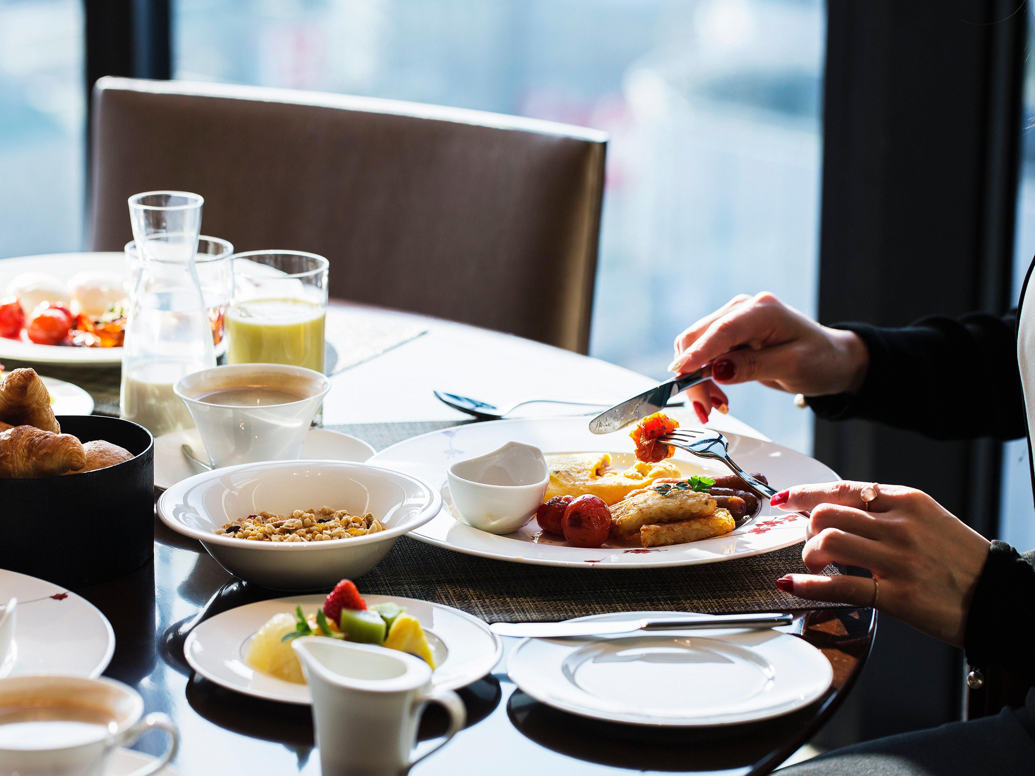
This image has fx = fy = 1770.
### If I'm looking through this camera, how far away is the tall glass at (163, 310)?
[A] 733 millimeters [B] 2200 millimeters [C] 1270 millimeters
[C] 1270 millimeters

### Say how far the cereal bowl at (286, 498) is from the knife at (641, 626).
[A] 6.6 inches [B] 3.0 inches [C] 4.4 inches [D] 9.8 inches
[D] 9.8 inches

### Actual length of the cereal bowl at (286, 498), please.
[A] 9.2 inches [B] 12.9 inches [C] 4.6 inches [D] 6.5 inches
[D] 6.5 inches

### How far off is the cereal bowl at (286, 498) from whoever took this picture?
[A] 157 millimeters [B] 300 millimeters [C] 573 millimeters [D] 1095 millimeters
[D] 1095 millimeters

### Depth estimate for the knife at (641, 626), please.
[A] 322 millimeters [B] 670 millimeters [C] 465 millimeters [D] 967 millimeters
[D] 967 millimeters

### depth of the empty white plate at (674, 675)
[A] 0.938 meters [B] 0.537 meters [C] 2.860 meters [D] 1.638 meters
[A] 0.938 meters

